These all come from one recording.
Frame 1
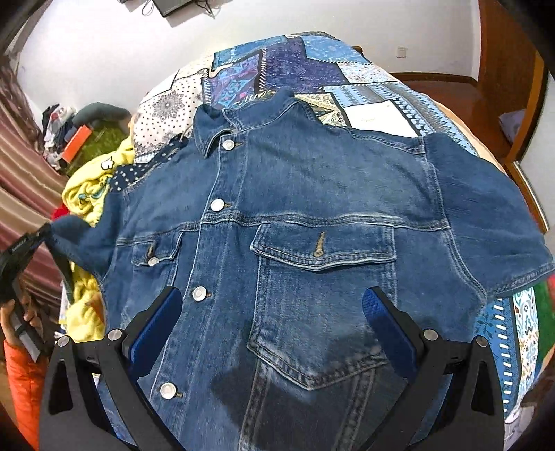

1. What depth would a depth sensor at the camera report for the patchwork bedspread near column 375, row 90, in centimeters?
32.7 cm.
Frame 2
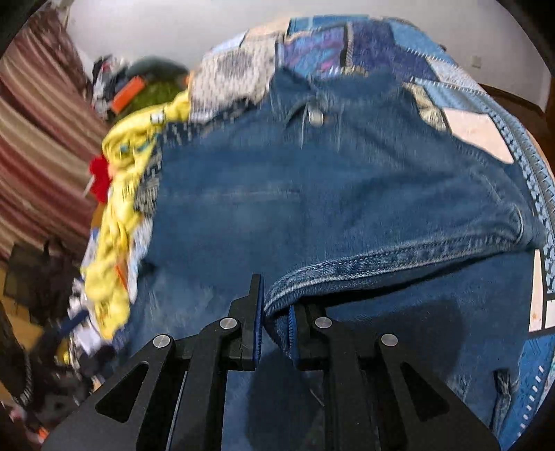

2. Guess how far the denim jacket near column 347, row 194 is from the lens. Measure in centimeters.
15.6 cm.
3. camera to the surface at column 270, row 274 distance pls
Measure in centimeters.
16.2 cm.
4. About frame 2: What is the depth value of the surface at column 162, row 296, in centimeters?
21.3 cm.
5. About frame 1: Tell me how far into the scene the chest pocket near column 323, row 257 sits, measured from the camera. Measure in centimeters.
17.7 cm.
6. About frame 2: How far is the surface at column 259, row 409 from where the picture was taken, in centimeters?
9.9 cm.
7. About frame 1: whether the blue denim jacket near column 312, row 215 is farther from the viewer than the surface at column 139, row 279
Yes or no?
No.
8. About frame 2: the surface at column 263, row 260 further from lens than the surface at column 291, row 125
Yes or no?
No.
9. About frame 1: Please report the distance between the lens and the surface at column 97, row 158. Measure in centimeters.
46.7 cm.
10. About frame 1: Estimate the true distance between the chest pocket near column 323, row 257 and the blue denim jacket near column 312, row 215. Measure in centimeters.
4.8 cm.
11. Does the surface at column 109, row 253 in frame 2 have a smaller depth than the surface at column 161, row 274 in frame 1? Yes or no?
No.
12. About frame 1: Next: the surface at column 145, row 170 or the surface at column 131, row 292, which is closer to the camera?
The surface at column 131, row 292.
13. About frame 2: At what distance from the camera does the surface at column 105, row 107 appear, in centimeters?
107.2 cm.
